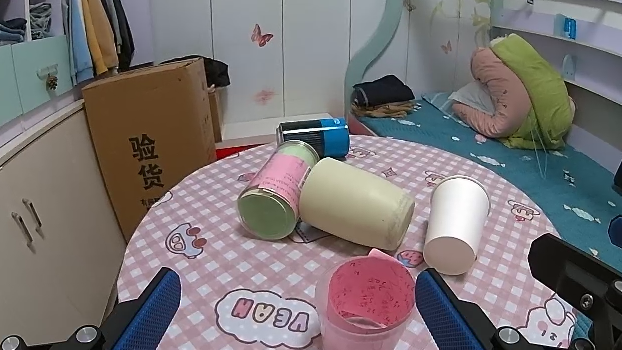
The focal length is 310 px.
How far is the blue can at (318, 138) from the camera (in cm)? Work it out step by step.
Real span ~ 11.5 cm
Opposite edges: (277, 138), (349, 138)
Span in the image = 349 - 277 = 72 px
Distance = focal length * real span / span in the image = 310 * 11.5 / 72 = 49.5 cm
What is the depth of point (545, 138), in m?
1.148
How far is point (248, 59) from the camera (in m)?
1.606
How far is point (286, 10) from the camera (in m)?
1.507
